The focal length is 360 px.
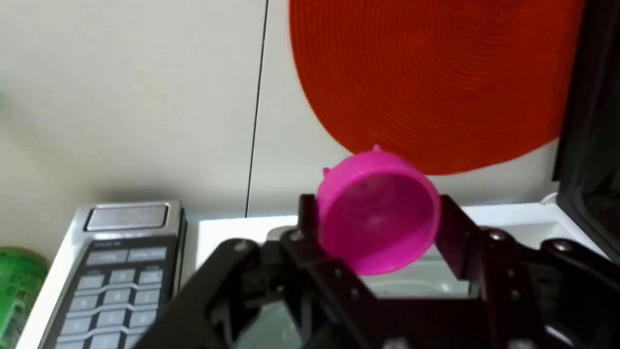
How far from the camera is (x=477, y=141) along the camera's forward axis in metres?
0.383

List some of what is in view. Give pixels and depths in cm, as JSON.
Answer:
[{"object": "bowl", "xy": [380, 242], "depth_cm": 17.7}, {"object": "green can", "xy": [19, 296], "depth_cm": 35.2}]

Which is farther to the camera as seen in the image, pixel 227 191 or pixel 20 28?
pixel 227 191

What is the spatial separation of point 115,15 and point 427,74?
0.832 ft

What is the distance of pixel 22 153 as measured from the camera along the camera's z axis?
30.9cm

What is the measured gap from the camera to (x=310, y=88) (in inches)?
12.22

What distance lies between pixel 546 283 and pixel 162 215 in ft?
0.962

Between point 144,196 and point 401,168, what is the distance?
298mm

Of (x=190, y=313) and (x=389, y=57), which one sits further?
(x=389, y=57)

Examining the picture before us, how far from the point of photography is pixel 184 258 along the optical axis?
32.3 cm

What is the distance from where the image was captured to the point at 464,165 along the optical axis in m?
0.404

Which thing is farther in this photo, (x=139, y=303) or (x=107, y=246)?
(x=107, y=246)

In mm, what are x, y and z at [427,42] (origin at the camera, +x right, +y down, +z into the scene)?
(98, -111, 300)

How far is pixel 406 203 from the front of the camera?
0.172m

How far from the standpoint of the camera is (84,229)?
1.000 ft

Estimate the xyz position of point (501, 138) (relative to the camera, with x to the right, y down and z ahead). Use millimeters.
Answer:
(207, -40, 387)

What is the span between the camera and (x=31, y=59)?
26.2cm

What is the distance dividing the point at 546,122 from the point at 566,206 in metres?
0.109
